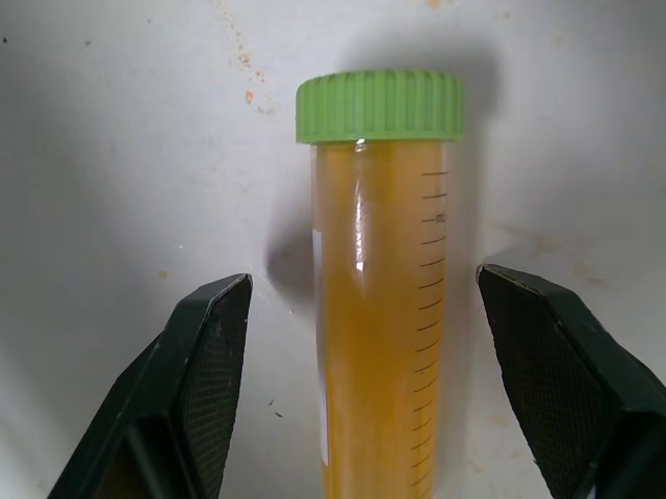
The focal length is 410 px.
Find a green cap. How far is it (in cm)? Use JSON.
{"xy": [391, 104], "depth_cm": 7.1}
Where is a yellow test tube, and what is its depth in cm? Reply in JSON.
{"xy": [378, 127], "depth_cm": 7.2}
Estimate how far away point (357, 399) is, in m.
0.088
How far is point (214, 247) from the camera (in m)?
0.110
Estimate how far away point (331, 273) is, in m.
0.083
